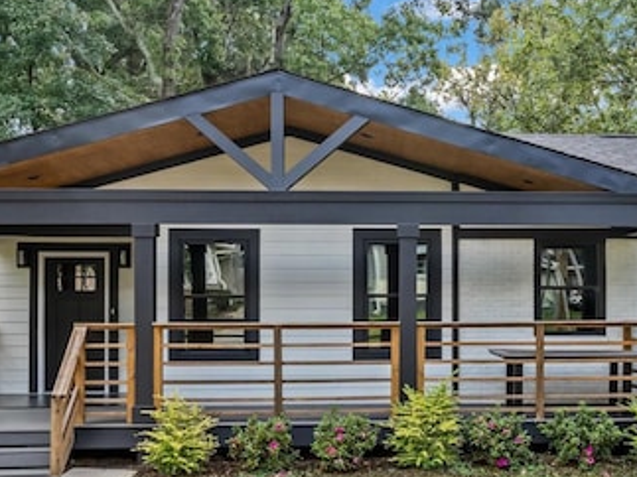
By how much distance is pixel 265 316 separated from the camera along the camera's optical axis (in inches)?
380

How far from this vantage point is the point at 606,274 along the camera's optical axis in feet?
30.5

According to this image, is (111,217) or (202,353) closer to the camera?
(111,217)

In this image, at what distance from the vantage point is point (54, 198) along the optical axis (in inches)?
318

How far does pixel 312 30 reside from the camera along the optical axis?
19.3m

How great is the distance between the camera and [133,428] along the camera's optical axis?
8055 millimetres

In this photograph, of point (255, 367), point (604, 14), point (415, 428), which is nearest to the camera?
point (415, 428)

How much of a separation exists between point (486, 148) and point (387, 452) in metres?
3.30

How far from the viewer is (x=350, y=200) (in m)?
7.86

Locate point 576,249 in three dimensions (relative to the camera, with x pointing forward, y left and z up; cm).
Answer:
(947, -325, -13)

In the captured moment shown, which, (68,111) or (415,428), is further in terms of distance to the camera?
(68,111)

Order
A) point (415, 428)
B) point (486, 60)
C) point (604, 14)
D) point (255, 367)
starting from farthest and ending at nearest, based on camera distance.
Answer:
point (486, 60) → point (604, 14) → point (255, 367) → point (415, 428)

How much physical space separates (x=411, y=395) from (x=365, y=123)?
2710mm

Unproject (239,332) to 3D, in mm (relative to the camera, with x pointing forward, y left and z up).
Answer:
(9395, 901, -1114)

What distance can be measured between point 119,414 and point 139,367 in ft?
2.79

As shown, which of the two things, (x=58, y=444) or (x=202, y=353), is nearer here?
(x=58, y=444)

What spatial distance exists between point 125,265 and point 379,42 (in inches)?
480

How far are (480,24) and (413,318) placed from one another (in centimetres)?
2033

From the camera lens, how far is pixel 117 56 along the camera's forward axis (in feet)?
74.6

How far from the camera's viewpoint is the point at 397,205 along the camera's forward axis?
7.87 metres

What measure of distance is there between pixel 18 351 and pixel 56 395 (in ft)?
10.7

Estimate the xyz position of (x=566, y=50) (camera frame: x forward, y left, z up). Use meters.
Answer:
(16.69, -5.44, 4.13)

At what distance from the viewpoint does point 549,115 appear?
1818 cm
